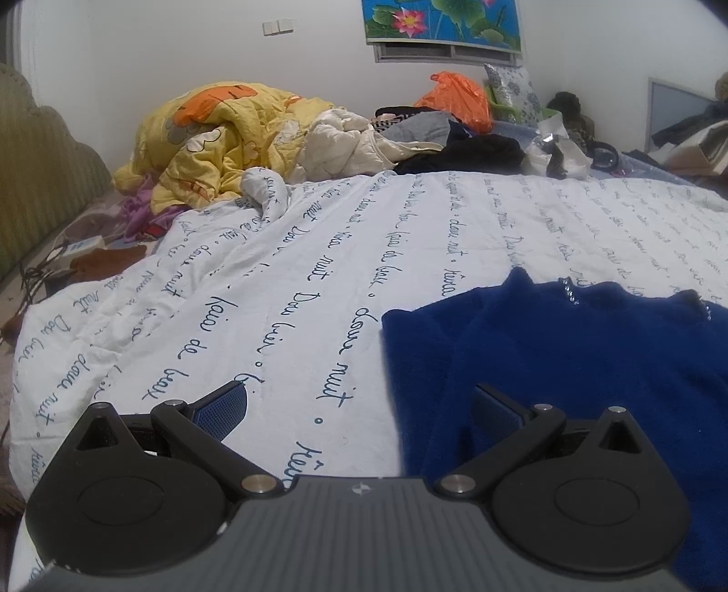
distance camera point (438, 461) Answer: 14.2 cm.
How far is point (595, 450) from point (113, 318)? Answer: 40.8 cm.
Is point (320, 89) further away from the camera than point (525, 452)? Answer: Yes.
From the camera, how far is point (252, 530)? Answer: 4.7 cm.
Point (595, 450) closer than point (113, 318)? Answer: Yes.
